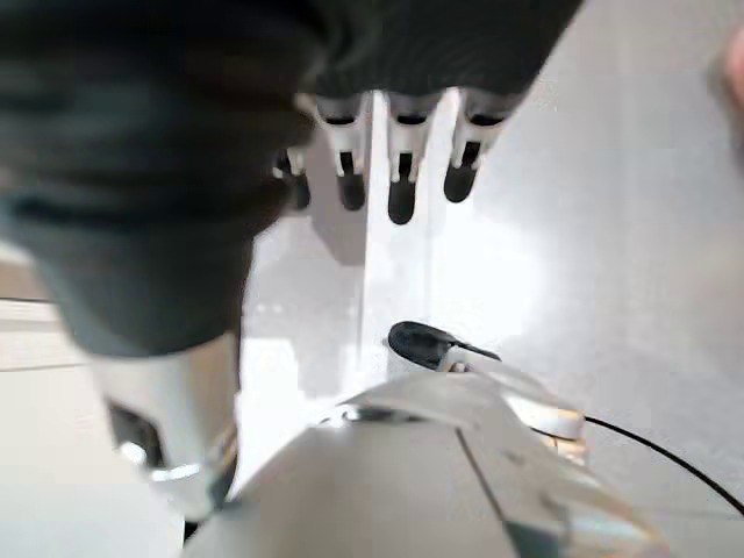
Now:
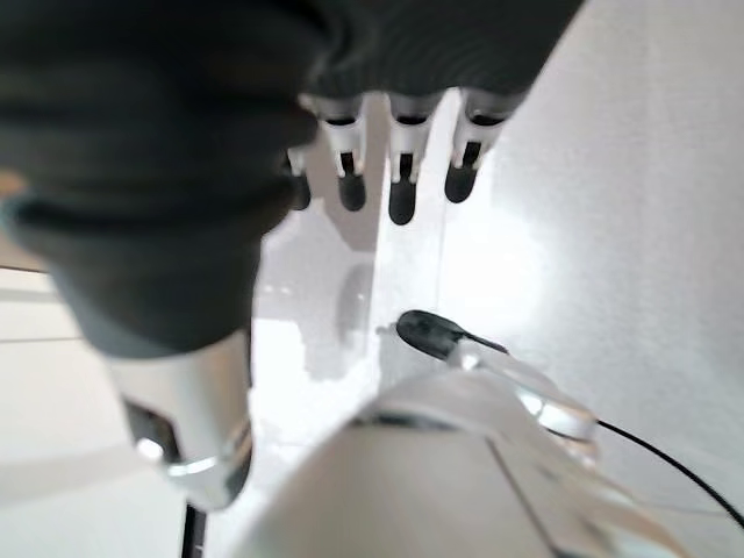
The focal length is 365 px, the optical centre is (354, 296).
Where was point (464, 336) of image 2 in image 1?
[455, 345]
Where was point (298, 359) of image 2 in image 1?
[292, 377]
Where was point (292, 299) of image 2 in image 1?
[284, 316]
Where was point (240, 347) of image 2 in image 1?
on the gripper
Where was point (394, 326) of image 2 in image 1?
[386, 338]
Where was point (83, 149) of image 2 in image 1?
on the gripper
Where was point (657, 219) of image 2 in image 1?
[641, 220]
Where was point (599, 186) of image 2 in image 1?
[581, 191]
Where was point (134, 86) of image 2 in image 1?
on the gripper
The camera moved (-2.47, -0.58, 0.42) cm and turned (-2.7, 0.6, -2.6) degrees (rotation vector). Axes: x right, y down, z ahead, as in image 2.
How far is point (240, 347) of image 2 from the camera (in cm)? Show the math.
Same point in image 1: it moves with the camera, so can't triangulate
Depth by eye ≈ 7.3 cm
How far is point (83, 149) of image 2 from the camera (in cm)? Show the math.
Same point in image 1: it moves with the camera, so can't triangulate
Depth by eye ≈ 4.5 cm
